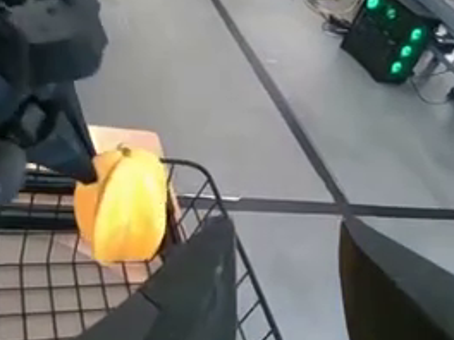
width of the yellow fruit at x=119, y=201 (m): 0.069
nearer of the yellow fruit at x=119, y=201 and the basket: yellow fruit
